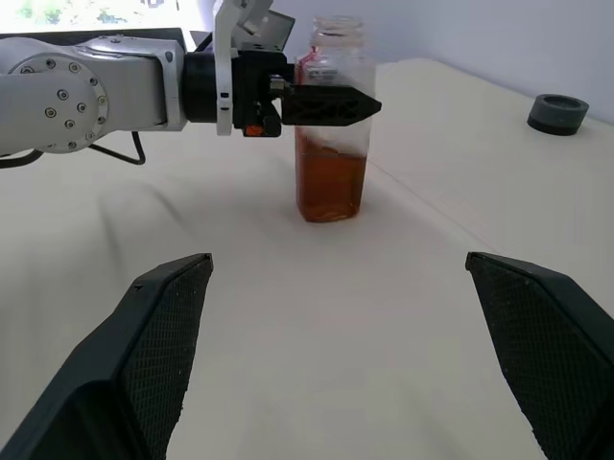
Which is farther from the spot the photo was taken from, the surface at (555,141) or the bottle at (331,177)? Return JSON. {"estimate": "surface at (555,141)"}
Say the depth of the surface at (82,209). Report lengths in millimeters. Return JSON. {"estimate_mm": 364}
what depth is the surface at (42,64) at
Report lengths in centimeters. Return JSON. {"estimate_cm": 21.9}
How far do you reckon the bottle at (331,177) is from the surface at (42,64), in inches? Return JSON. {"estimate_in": 8.2}
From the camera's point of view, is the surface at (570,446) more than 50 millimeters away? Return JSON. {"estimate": true}
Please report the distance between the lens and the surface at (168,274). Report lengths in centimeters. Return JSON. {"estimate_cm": 7.9}
